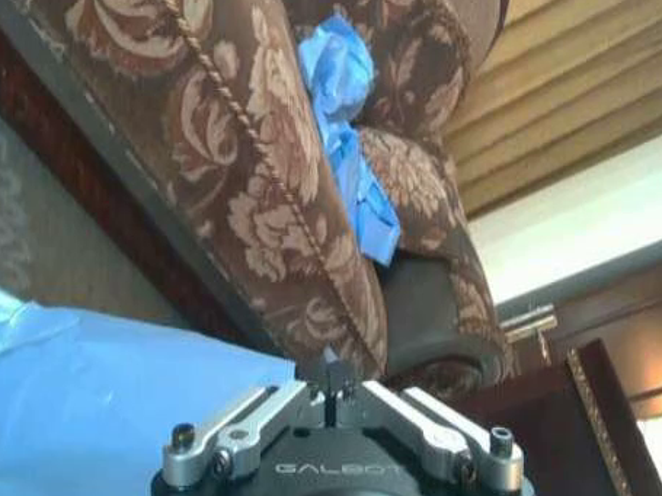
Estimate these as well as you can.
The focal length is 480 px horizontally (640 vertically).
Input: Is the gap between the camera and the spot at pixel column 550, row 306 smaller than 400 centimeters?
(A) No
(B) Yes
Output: B
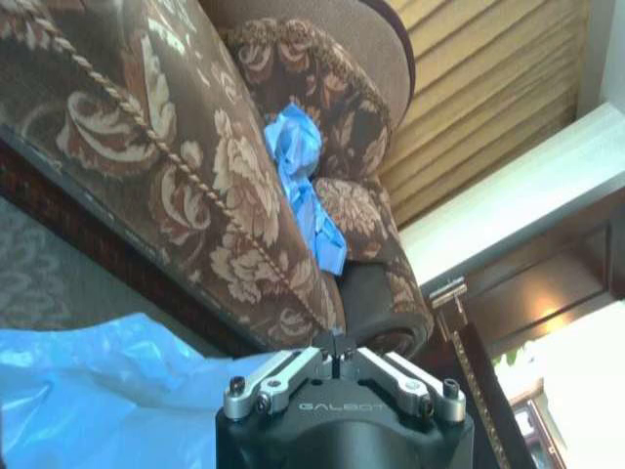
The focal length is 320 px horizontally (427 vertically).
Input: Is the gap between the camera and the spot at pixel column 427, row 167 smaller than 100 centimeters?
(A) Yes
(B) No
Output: B
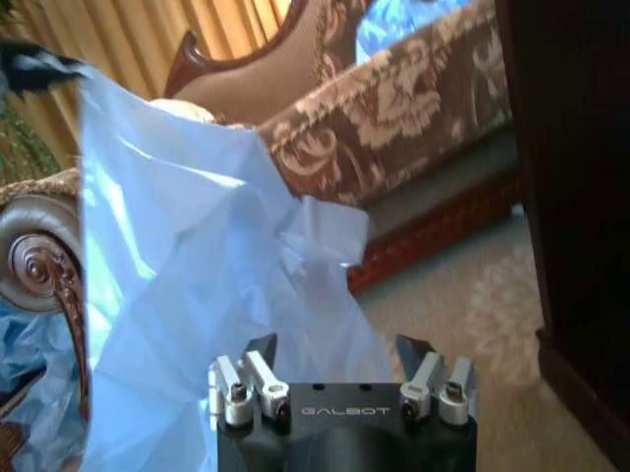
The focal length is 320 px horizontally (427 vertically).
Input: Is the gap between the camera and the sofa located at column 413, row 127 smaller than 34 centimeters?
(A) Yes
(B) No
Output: B
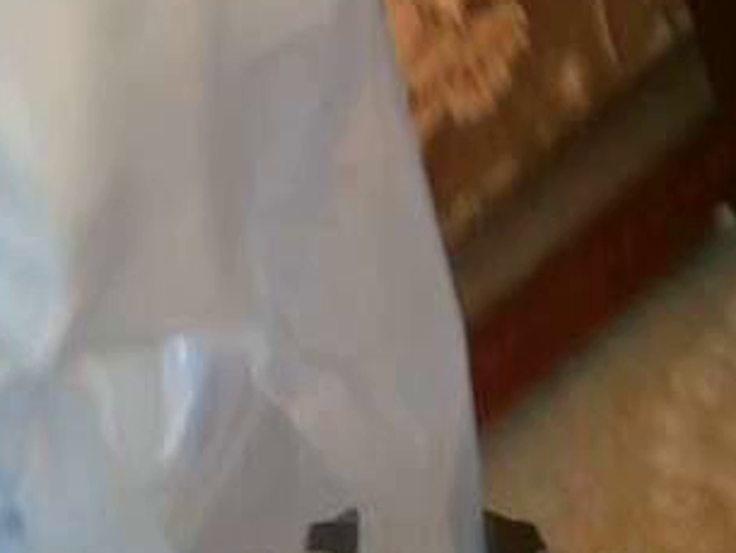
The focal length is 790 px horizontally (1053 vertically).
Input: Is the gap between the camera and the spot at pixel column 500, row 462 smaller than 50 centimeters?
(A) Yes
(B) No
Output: B
